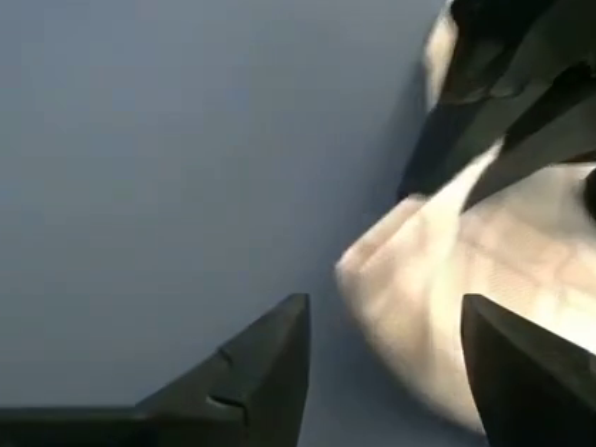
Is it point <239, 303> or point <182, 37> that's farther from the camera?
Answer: point <182, 37>
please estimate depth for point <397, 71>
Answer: approx. 8.2 inches
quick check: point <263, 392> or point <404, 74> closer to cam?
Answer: point <263, 392>
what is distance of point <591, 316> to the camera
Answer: approx. 7.1 inches
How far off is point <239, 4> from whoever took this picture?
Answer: approx. 7.5 inches
